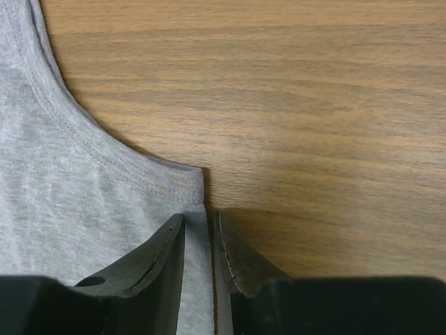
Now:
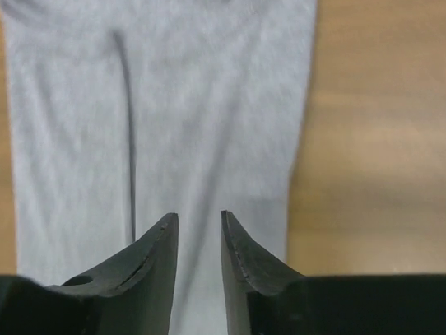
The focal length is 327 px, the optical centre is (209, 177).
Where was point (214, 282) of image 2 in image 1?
out of view
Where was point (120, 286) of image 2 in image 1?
on the gripper
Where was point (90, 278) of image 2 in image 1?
on the gripper
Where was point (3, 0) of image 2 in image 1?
out of view
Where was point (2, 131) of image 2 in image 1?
out of view
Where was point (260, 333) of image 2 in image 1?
on the gripper
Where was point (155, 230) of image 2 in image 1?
on the gripper
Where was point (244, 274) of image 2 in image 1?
on the gripper
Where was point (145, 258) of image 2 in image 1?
on the gripper
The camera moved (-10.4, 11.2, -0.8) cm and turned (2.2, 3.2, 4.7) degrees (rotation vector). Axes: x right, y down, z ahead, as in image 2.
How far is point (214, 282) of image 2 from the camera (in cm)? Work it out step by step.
Same point in image 1: out of view, so can't triangulate
Estimated depth: about 20.0 cm
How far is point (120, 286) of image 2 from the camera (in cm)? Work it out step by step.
Same point in image 1: it moves with the camera, so can't triangulate
Estimated depth: about 6.8 cm
